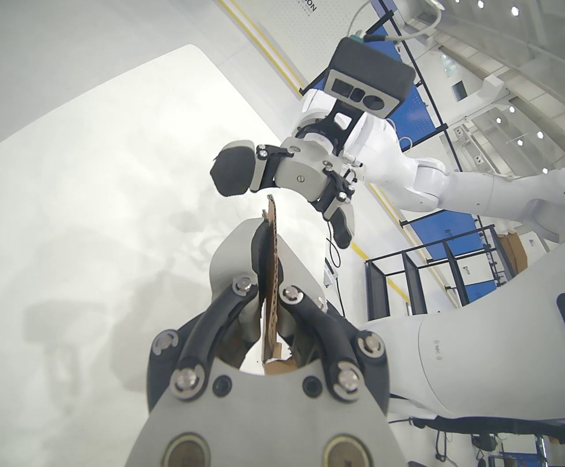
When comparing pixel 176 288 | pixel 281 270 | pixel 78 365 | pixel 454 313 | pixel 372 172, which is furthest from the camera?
pixel 454 313

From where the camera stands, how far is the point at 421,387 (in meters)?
0.415

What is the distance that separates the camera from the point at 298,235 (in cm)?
55.4

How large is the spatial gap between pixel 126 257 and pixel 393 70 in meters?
0.327

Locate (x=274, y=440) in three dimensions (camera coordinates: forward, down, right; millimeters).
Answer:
(47, 47, 1)

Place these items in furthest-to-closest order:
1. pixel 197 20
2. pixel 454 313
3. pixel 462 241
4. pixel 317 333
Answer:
pixel 462 241
pixel 197 20
pixel 454 313
pixel 317 333

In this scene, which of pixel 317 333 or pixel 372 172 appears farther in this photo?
pixel 372 172

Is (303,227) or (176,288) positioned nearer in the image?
(176,288)

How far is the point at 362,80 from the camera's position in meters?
0.155

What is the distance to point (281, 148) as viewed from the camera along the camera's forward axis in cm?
21.2

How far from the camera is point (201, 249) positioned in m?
0.335

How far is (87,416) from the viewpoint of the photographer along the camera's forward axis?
182 mm

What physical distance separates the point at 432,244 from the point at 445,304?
2.704 m

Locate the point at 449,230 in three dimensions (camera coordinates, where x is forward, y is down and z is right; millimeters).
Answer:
(3255, -115, 2866)

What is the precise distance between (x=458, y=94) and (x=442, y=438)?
5.741 m

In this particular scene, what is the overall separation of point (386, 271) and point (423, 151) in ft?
5.945

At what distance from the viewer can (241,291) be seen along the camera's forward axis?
0.276 ft

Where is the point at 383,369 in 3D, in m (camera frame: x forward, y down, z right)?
(0.064, 0.041, 0.036)

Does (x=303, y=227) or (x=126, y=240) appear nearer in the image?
(x=126, y=240)

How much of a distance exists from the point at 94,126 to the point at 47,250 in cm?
17.8

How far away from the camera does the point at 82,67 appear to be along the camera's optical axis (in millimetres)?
861

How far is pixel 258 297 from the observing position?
8.7cm

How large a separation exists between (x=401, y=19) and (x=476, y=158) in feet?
10.396
